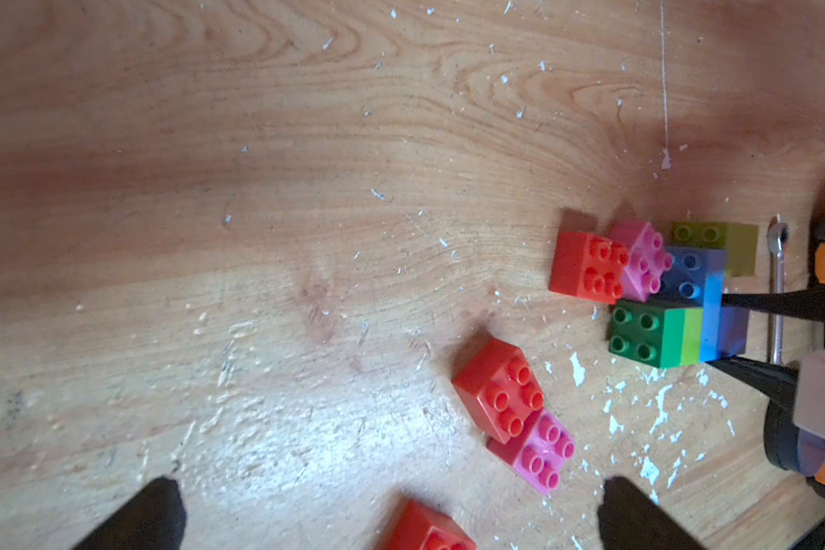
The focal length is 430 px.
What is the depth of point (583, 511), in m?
0.26
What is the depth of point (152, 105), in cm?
14.1
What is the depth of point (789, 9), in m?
0.34
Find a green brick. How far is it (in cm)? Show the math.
Pixel: (653, 332)
Opposite edges: (610, 330), (700, 338)
Apparent size = √((700 - 610)² + (338 - 330)²) = 90 px
Actual size ≈ 5.1 cm
Depth = focal length · actual size / apparent size = 430 · 5.1 / 90 = 24.4 cm
